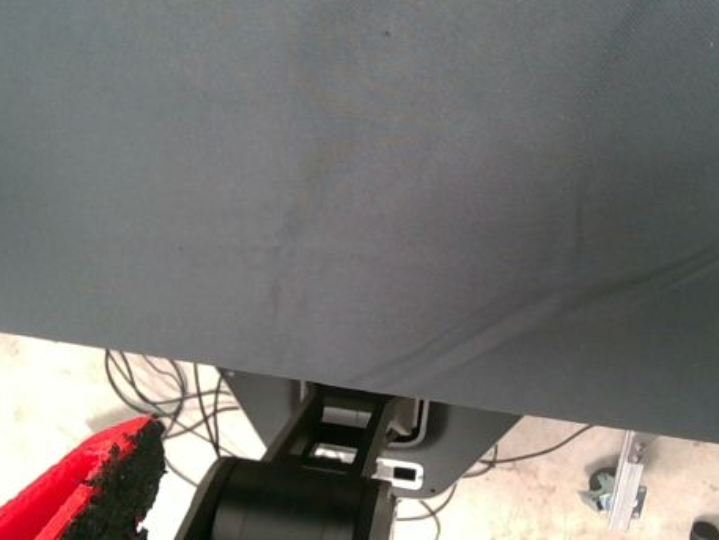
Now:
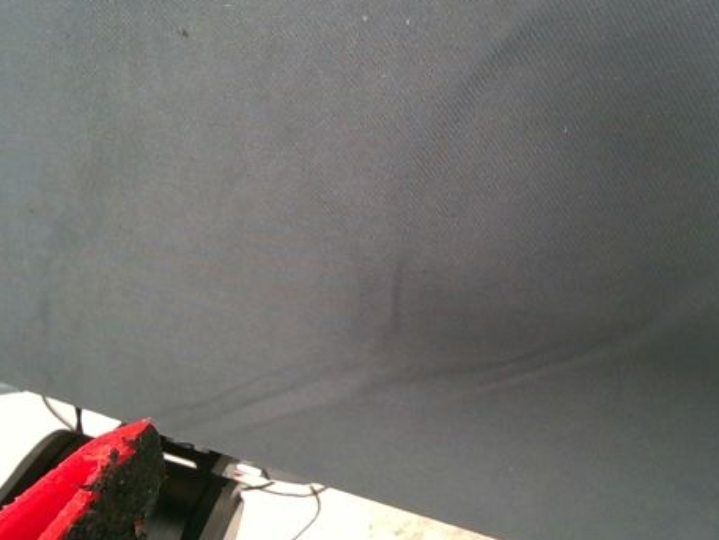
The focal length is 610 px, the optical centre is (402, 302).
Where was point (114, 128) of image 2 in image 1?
[332, 123]
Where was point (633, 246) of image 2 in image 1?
out of view
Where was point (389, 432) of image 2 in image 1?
[581, 349]
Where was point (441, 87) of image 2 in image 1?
[601, 31]
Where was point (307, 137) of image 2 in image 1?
[492, 98]
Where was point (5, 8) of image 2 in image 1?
[245, 45]
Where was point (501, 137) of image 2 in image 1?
[655, 63]
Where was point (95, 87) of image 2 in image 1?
[316, 93]
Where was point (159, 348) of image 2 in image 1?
[374, 310]
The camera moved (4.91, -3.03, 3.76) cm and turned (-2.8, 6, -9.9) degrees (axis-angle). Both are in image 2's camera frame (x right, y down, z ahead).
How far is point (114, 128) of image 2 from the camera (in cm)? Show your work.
Match in image 1: (332, 123)
Lens distortion: small
With the camera's turn undone = (332, 123) rotated by (2.8, -6, 9.9) degrees = (301, 72)
Parallax in x = 301 - 114 = 187 px
Pixels from centre = 301 - 402 = -101 px
Depth = (focal length * move right - pixels from centre * move ahead) / parallax = (610 * 4.91 - (-101) * 3.76) / 187 = (2995.1 - (-379.76)) / 187 = 3374.86 / 187 = 18.0 cm
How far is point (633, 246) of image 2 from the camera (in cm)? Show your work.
Match in image 1: out of view, so can't triangulate
Depth by eye ≈ 17.7 cm
